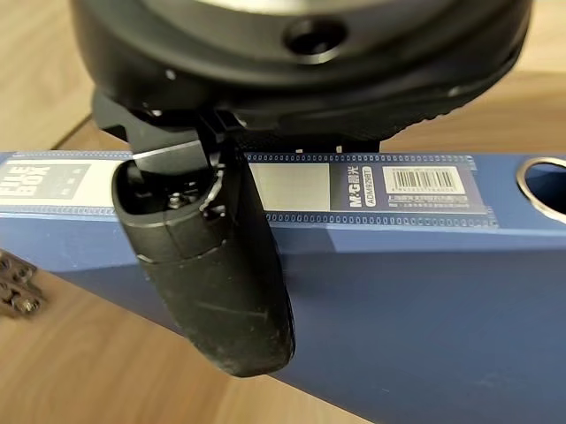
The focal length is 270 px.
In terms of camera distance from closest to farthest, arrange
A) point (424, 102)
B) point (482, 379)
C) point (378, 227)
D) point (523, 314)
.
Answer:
point (424, 102) < point (378, 227) < point (523, 314) < point (482, 379)

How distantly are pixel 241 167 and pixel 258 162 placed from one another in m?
0.02

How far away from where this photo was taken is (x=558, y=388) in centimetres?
11.8

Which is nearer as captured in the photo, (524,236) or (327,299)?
(524,236)

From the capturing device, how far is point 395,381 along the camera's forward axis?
145 millimetres

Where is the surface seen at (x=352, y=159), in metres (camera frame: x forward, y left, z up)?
(0.088, -0.023, 0.020)

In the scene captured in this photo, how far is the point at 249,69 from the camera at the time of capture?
4.7cm

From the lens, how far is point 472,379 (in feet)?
0.43

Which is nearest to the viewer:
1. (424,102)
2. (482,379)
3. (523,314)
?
(424,102)

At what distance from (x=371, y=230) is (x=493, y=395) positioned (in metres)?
0.14

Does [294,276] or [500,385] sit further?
[500,385]

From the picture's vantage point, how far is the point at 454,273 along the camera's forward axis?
9.2cm

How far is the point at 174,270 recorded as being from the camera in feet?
0.21

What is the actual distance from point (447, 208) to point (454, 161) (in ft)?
0.06

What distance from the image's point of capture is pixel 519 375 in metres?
0.12

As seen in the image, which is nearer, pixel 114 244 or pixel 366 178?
pixel 366 178

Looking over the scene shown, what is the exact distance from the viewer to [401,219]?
0.08 metres

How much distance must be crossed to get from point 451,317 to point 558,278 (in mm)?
36

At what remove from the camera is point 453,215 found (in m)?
0.08

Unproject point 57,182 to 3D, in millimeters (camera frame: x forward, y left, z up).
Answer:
(112, 94, 16)

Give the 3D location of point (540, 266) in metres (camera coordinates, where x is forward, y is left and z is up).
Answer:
(0.084, -0.082, -0.015)

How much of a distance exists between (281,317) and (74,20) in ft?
0.27

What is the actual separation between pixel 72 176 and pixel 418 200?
0.14 metres
